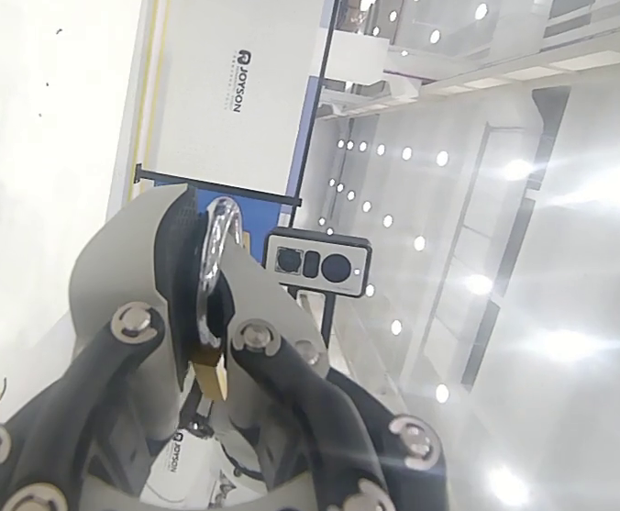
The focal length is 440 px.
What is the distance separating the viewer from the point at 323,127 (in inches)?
288.39

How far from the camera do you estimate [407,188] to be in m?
6.79

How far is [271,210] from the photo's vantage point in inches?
122.15

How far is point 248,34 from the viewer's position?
268.7 centimetres

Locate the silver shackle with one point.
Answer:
(217,241)

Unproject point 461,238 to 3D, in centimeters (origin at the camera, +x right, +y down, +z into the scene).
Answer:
(181.1, -21.9, 577.5)

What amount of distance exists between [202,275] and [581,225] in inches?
185.13

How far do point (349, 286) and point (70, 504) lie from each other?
241 mm

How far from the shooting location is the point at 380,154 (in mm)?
7408

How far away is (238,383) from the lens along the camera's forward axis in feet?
0.32

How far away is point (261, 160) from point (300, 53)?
714 mm

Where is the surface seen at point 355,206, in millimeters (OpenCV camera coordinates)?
(755, -831, 7749)

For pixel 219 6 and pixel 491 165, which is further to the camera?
pixel 491 165

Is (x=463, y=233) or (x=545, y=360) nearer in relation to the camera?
(x=545, y=360)

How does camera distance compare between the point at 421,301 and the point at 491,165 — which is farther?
the point at 421,301

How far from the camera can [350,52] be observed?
610.3 centimetres

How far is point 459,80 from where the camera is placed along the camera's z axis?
562.4 cm

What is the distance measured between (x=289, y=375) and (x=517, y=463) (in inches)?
208.84
